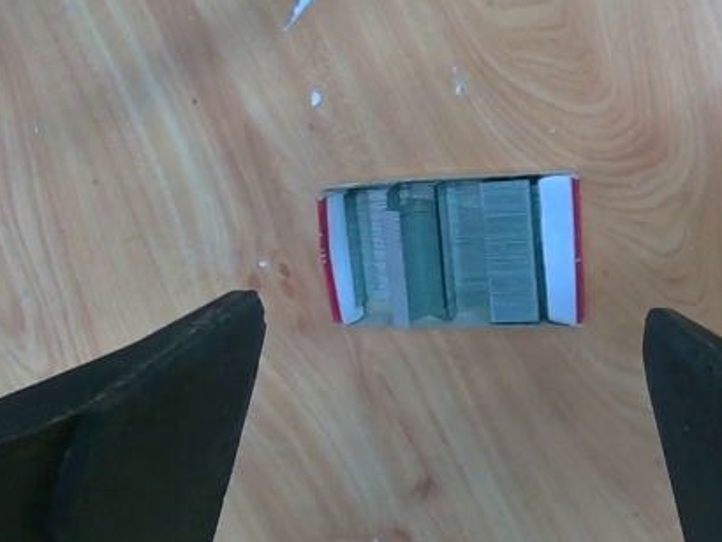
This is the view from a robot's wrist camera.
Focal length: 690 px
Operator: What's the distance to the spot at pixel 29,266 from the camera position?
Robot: 9.5 inches
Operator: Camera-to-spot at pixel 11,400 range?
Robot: 3.7 inches
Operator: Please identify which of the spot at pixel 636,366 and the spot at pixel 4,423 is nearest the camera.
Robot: the spot at pixel 4,423
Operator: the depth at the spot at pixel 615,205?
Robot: 6.4 inches
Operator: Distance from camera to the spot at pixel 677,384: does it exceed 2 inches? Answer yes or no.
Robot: yes
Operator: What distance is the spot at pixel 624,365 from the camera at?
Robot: 6.8 inches
